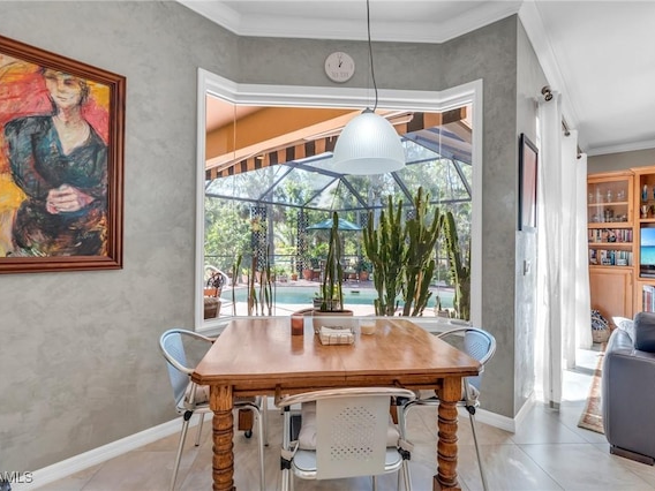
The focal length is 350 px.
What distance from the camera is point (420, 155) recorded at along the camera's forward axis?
308 cm

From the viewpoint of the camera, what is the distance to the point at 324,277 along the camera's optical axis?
305 centimetres

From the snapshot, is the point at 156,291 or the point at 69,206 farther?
the point at 156,291

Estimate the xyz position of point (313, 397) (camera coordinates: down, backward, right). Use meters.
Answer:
(0.49, -1.13, -0.05)

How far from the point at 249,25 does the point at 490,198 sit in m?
2.27

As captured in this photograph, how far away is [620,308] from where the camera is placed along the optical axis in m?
4.85

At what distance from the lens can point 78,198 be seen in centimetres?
196

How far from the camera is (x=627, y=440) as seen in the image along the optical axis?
212cm

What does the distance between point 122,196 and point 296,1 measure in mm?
1824

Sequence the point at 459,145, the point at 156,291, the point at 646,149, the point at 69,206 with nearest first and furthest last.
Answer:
the point at 69,206
the point at 156,291
the point at 459,145
the point at 646,149

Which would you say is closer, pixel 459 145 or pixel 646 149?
pixel 459 145

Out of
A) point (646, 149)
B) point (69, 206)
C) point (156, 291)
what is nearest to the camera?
point (69, 206)

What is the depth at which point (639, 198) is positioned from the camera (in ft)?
15.9

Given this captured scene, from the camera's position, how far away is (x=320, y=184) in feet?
10.1

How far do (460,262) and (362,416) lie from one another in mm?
2003

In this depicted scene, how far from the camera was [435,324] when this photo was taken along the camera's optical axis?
2863 millimetres

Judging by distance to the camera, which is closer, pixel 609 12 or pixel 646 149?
pixel 609 12

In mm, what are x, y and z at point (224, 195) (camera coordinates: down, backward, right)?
(-402, -2793, -830)

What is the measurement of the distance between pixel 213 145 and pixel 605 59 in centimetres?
342

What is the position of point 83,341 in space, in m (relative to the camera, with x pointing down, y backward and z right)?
(0.55, -1.98, -1.40)

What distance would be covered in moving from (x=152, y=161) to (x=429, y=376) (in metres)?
2.08

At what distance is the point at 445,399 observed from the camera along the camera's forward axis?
1529 mm

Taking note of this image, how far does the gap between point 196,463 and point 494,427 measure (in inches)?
79.4
